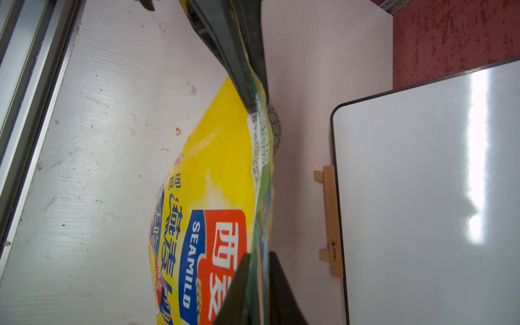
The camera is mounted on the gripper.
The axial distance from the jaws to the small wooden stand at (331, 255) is 0.17 meters.
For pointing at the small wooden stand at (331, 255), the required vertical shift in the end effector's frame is down.
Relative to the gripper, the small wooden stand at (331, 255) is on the right.
